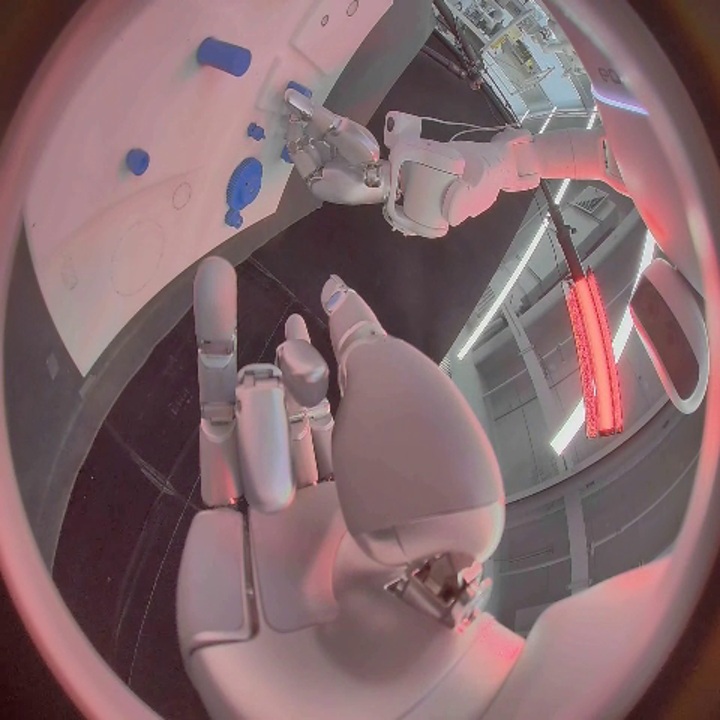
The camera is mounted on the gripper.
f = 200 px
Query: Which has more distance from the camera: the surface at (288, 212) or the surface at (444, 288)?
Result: The farther one is the surface at (444, 288).
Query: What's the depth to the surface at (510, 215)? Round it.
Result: About 0.99 meters.
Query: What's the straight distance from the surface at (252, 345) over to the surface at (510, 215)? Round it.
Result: 1.65 meters
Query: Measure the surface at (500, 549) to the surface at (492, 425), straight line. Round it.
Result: I get 1.33 meters.
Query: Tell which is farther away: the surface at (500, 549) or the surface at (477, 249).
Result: That would be the surface at (500, 549).
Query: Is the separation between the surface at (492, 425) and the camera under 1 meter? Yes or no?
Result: No
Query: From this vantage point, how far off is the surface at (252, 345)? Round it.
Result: Close to 0.72 meters.
